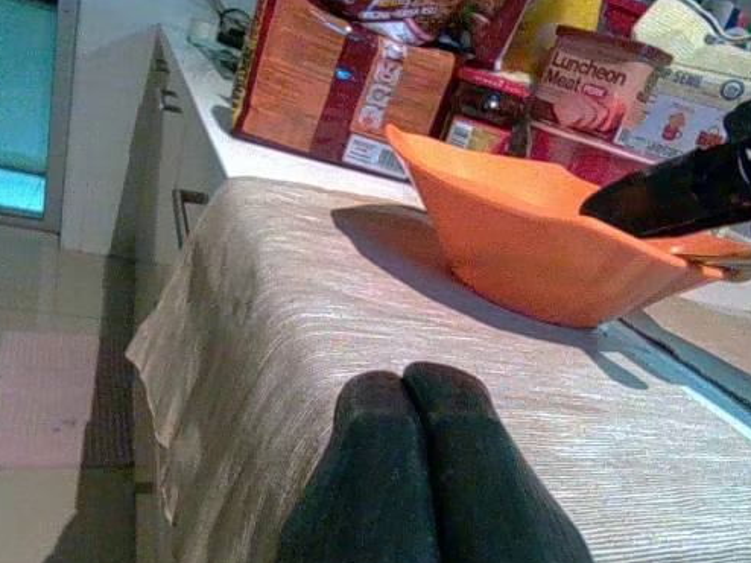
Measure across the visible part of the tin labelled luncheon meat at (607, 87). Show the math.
Physical span ≈ 8.9 cm
Opposite edges: (545, 68), (647, 99)
Span in pixels = √((647 − 545)² + (99 − 68)²) = 107 px
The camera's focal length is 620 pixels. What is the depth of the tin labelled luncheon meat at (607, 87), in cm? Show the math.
Depth = focal length × physical span ÷ span in pixels = 620 × 8.9 ÷ 107 = 51.6 cm
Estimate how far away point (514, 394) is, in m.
0.22
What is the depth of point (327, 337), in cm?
22.1
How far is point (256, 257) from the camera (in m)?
0.29
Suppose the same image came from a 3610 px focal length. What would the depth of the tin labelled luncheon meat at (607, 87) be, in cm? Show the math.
Depth = focal length × physical span ÷ span in pixels = 3610 × 8.9 ÷ 107 = 300.3 cm
